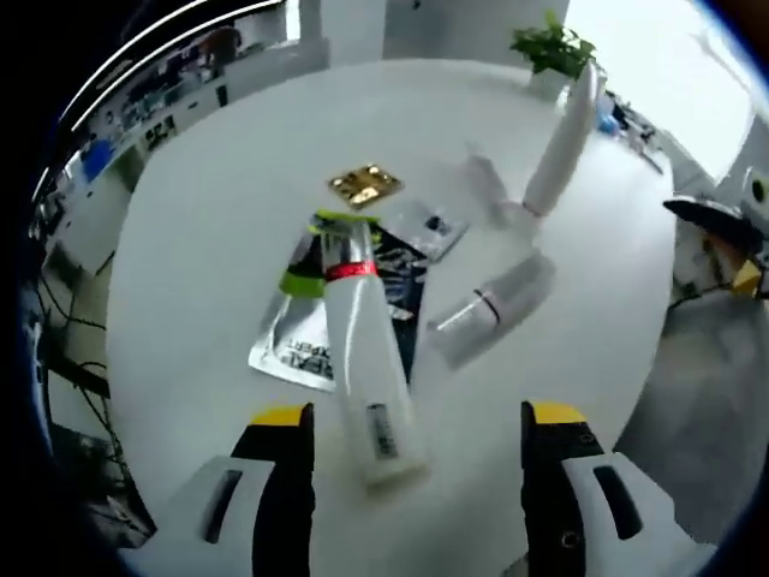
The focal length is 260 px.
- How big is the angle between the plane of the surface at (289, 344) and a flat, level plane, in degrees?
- 2°.
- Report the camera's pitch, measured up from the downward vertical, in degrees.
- 30°.
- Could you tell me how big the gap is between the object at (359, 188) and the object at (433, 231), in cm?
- 1.8 centimetres.
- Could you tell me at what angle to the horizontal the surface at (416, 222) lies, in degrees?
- 2°.
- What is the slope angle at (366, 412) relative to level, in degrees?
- 7°.
